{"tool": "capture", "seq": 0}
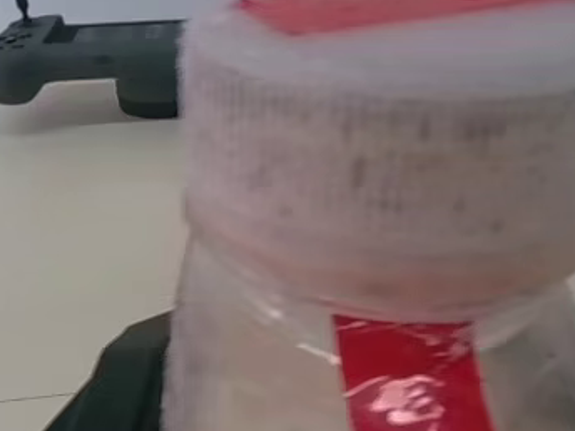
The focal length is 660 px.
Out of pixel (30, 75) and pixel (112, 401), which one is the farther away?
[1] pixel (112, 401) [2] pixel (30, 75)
[2]
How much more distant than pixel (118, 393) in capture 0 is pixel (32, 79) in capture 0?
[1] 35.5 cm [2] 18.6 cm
[1]
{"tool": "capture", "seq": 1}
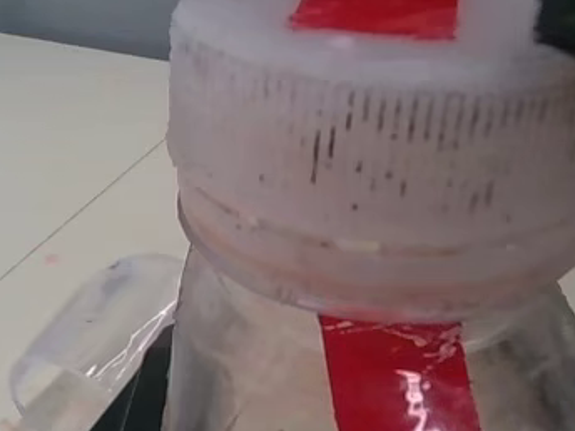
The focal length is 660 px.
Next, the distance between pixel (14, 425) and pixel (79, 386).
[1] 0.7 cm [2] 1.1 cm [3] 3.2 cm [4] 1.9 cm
[3]
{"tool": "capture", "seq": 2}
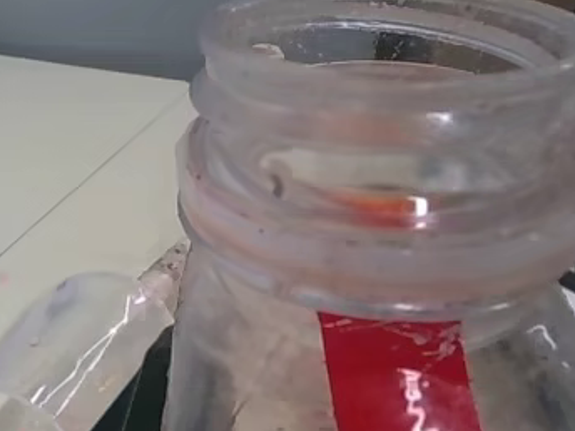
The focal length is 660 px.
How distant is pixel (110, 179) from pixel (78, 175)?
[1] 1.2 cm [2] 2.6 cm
[2]
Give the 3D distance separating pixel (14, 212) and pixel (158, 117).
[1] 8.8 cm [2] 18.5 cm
[2]
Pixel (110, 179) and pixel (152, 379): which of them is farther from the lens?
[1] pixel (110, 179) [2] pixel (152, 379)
[1]
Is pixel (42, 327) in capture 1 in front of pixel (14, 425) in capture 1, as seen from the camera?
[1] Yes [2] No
[2]
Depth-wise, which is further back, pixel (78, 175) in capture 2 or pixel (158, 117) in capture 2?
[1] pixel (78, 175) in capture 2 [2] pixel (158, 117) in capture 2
[2]
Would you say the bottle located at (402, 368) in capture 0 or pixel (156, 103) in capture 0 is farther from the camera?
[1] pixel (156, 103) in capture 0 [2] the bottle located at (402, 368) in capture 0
[1]
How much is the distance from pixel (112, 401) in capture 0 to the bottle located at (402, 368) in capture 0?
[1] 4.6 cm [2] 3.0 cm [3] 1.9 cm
[2]
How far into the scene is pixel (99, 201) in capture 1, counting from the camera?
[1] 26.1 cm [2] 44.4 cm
[2]
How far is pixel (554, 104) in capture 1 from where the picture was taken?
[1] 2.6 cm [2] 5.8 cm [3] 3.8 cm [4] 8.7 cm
[2]
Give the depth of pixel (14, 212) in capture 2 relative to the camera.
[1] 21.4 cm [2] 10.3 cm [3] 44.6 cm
[3]
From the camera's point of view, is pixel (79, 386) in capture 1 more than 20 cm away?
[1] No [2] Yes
[2]
